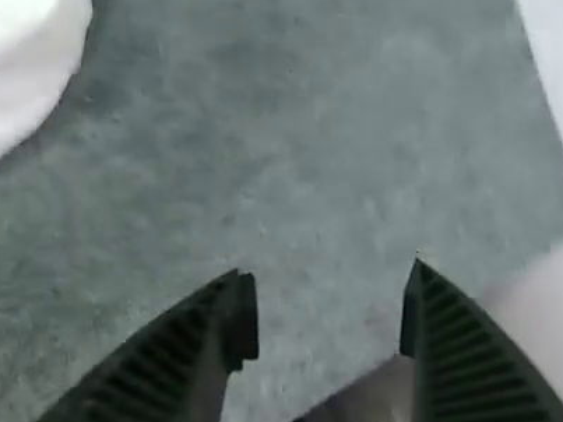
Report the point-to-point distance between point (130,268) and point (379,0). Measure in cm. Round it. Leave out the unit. 22
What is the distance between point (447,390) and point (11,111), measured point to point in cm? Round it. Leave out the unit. 23
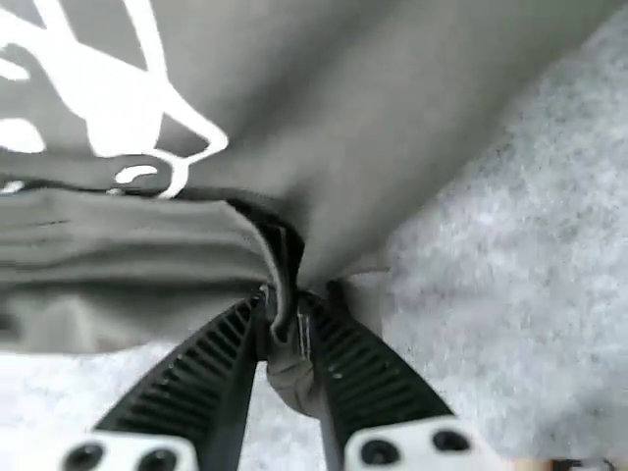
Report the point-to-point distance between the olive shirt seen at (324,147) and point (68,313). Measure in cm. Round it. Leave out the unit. 10
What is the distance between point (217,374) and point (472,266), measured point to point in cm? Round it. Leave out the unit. 10
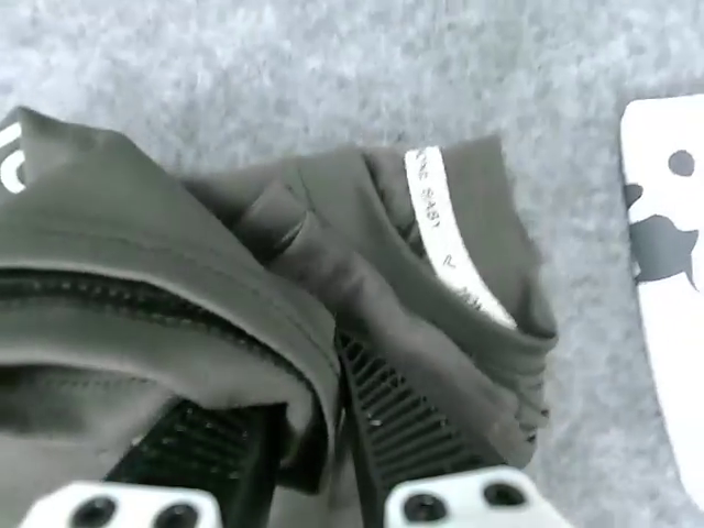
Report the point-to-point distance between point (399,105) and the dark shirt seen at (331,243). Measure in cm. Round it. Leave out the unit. 6
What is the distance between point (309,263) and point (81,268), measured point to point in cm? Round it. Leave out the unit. 6
